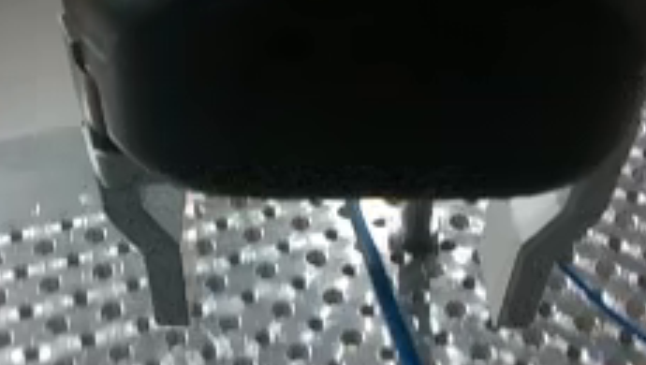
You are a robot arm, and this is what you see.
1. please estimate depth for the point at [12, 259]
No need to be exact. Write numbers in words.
Thirty-three centimetres.
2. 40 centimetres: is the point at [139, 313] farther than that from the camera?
No.
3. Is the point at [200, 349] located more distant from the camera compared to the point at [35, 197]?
No.
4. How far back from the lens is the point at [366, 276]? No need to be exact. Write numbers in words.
Thirty-two centimetres.
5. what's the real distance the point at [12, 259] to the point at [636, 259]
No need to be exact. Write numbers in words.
Twenty-four centimetres.
